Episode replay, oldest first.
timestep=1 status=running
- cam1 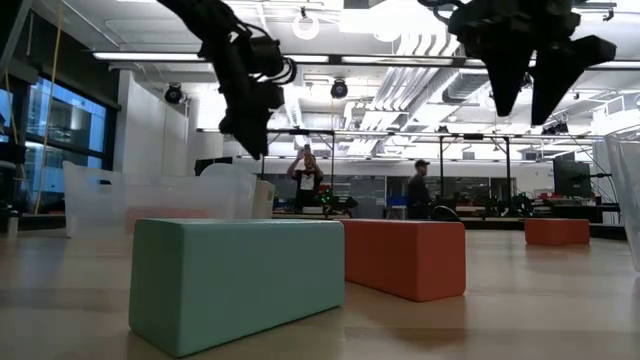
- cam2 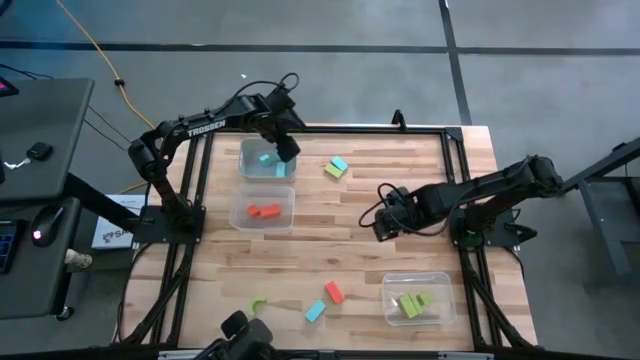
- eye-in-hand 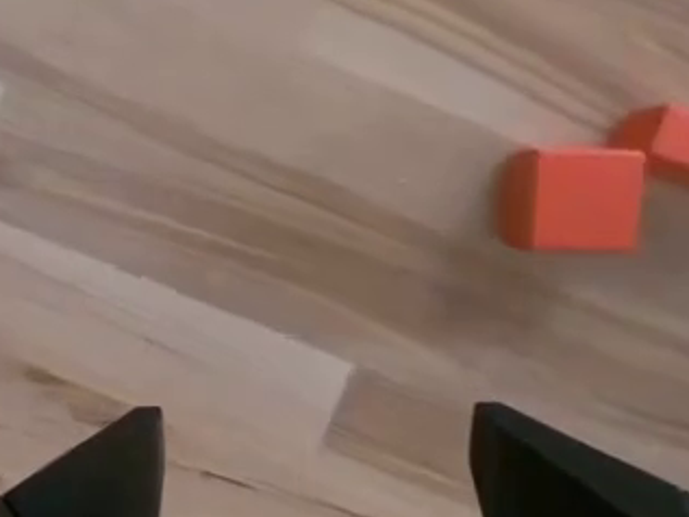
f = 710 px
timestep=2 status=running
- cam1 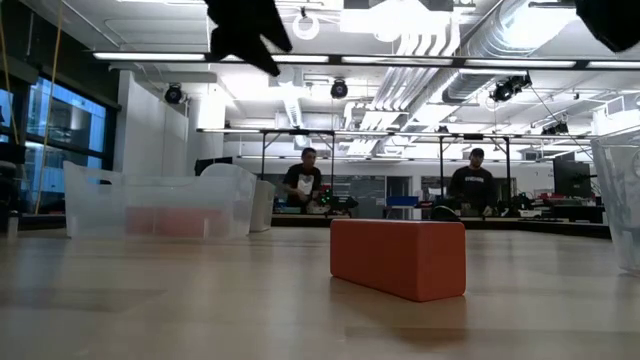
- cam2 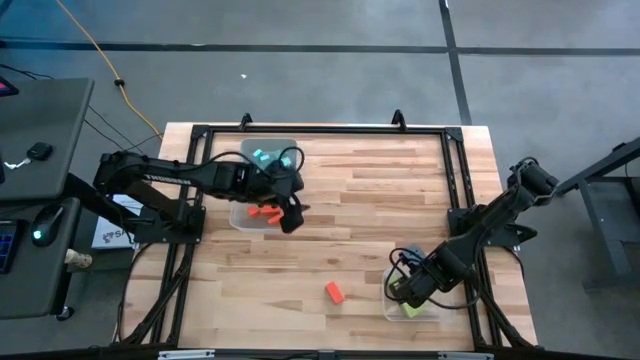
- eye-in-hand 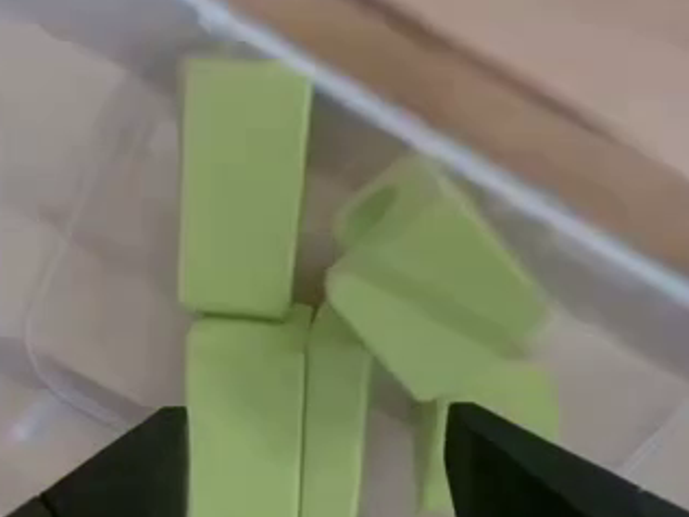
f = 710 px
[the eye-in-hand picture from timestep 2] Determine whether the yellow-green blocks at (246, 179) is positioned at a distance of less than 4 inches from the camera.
No
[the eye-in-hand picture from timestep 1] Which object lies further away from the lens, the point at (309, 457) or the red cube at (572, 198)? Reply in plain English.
Given the point at (309, 457) and the red cube at (572, 198), the farther one from the lens is the point at (309, 457).
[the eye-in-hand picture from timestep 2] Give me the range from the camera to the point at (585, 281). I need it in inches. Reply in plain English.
The camera's distance to the point at (585, 281) comes out to 7.7 inches.
